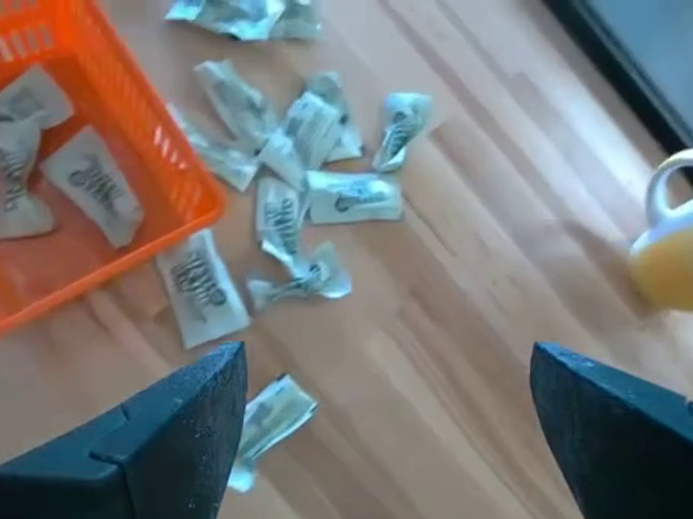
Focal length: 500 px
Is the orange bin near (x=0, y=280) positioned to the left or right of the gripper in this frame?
left
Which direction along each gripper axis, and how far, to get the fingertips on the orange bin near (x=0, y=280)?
17.9 centimeters to the left, 2.9 centimeters down and 12.4 centimeters forward
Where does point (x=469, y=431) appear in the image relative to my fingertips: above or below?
below
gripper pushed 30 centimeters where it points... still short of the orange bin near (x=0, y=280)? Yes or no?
no
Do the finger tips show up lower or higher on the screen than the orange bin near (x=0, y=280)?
lower
